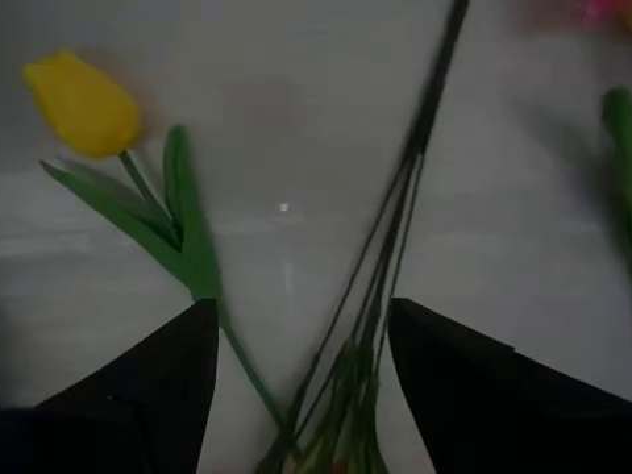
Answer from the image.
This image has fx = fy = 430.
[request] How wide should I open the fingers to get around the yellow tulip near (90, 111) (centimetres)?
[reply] Approx. 3.1 centimetres.
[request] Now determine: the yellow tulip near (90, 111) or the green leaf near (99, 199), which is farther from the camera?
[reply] The green leaf.
